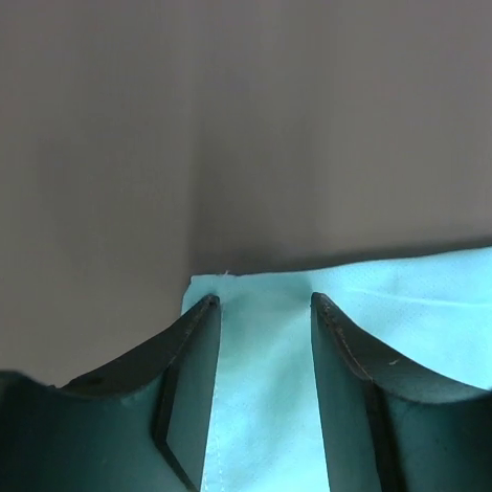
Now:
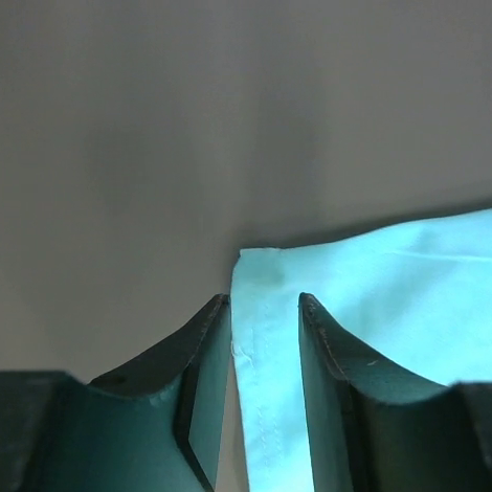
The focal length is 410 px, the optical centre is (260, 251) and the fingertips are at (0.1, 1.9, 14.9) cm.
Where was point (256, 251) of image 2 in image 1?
[209, 278]
